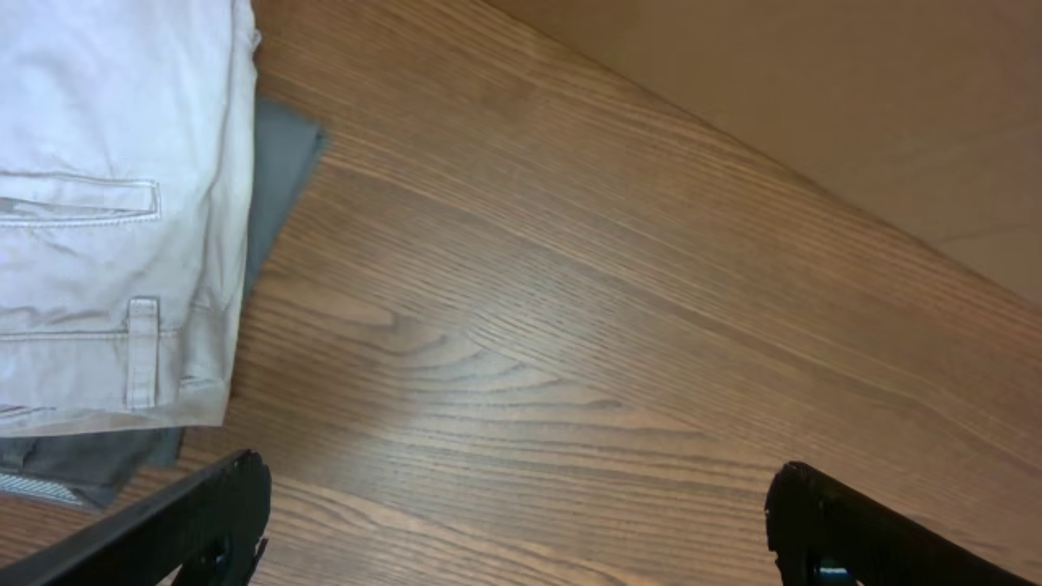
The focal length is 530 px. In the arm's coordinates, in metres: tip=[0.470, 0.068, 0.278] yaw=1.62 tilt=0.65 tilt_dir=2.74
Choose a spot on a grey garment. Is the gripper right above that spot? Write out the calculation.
Grey garment: at (74, 471)
Going straight down, the gripper lands at: (390, 391)
Offset right in the image ≈ -0.165 m
Offset up in the image ≈ -0.039 m
Image right, in the arm's axes = (cos(yaw), sin(yaw)) = (cos(1.62), sin(1.62)) = (-0.049, 0.999)
Image up, in the arm's axes = (-sin(yaw), cos(yaw)) = (-0.999, -0.049)
Move = offset right × image right + offset up × image up = -0.165 × (-0.049, 0.999) + (-0.039) × (-0.999, -0.049) = (0.047, -0.163) m
Target = tip + move = (0.470, 0.068) + (0.047, -0.163) = (0.517, -0.095) m
Distance to move = √(0.047² + (-0.163)²) = 0.170 m
Lined up (within 0.02 m)? 0.170 ≥ 0.02, so no
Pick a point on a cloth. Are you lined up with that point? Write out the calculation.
Cloth: at (127, 70)
Going straight down, the gripper lands at: (390, 391)
Offset right in the image ≈ -0.145 m
Offset up in the image ≈ 0.168 m
Image right, in the arm's axes = (cos(yaw), sin(yaw)) = (cos(1.62), sin(1.62)) = (-0.049, 0.999)
Image up, in the arm's axes = (-sin(yaw), cos(yaw)) = (-0.999, -0.049)
Move = offset right × image right + offset up × image up = -0.145 × (-0.049, 0.999) + 0.168 × (-0.999, -0.049) = (-0.161, -0.153) m
Target = tip + move = (0.470, 0.068) + (-0.161, -0.153) = (0.309, -0.085) m
Distance to move = √((-0.161)² + (-0.153)²) = 0.222 m
Lined up (within 0.02 m)? 0.222 ≥ 0.02, so no
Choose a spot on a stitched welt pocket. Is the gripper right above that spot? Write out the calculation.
Stitched welt pocket: at (44, 201)
Going straight down, the gripper lands at: (390, 391)
Offset right in the image ≈ -0.175 m
Offset up in the image ≈ 0.098 m
Image right, in the arm's axes = (cos(yaw), sin(yaw)) = (cos(1.62), sin(1.62)) = (-0.049, 0.999)
Image up, in the arm's axes = (-sin(yaw), cos(yaw)) = (-0.999, -0.049)
Move = offset right × image right + offset up × image up = -0.175 × (-0.049, 0.999) + 0.098 × (-0.999, -0.049) = (-0.089, -0.180) m
Target = tip + move = (0.470, 0.068) + (-0.089, -0.180) = (0.381, -0.112) m
Distance to move = √((-0.089)² + (-0.180)²) = 0.201 m
Lined up (within 0.02 m)? 0.201 ≥ 0.02, so no
